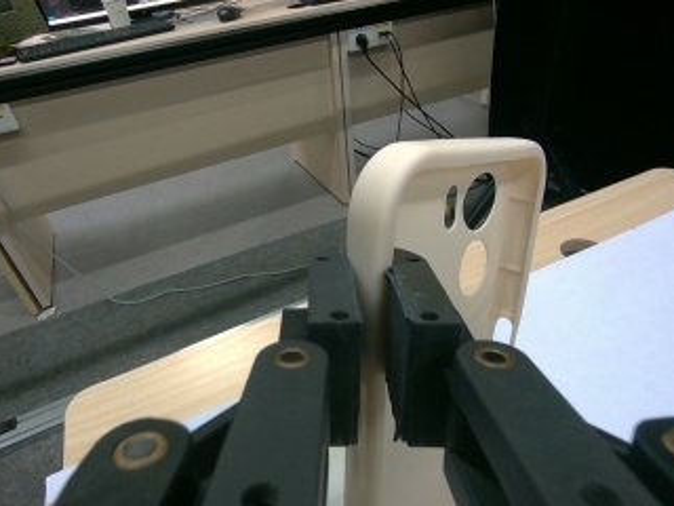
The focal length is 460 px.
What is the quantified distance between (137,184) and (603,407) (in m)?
1.354

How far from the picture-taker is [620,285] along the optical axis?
432mm

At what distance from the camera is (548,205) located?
1507 millimetres

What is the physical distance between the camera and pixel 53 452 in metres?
1.055

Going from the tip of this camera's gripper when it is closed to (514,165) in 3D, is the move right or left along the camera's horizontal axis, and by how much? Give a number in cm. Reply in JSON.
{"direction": "right", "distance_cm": 6.4}

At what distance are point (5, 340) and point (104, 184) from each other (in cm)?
56.4

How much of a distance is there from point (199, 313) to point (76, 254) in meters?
0.663

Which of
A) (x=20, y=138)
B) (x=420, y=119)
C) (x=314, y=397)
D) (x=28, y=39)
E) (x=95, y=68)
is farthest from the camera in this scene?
(x=420, y=119)

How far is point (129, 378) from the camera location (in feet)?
1.374

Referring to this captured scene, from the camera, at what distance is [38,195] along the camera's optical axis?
1.260 meters

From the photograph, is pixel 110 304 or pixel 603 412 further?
pixel 110 304

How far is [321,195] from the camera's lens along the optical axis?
187.9 cm

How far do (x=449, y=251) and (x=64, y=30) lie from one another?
1.595m

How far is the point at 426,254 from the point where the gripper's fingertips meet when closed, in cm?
5.1

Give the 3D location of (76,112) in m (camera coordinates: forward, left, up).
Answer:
(1.198, 0.697, 0.375)

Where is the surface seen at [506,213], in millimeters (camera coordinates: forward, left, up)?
(195, -72, 17)

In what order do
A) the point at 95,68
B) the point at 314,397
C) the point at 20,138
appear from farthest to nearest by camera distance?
the point at 20,138 → the point at 95,68 → the point at 314,397

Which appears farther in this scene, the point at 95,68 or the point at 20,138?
the point at 20,138

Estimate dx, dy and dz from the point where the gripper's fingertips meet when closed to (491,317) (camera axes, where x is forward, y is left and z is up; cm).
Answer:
(9.9, -6.5, -2.2)

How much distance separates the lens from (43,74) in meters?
0.762

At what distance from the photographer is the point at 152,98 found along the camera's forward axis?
126.8 cm

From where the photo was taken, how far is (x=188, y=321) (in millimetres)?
1355

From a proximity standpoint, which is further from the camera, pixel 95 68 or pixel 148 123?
pixel 148 123

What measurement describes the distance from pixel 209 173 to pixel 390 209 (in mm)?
2141

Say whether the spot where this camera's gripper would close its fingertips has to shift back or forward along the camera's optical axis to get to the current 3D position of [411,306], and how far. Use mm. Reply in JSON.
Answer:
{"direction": "back", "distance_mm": 31}

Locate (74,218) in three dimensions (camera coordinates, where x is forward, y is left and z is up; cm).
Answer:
(189.7, 111.1, 14.7)

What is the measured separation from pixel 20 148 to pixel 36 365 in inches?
23.62
